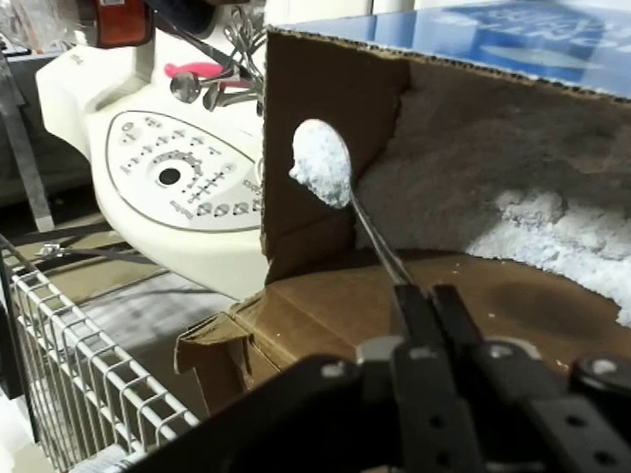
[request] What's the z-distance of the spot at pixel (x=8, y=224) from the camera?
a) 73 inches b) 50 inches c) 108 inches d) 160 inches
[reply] b)
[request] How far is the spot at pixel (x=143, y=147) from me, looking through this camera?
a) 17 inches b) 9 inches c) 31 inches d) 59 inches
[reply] c)
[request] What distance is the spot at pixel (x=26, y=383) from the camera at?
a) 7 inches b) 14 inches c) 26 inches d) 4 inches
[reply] c)
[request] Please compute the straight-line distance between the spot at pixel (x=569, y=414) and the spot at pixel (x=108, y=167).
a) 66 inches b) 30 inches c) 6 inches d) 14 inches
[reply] b)
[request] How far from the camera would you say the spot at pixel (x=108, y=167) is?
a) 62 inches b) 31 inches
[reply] b)
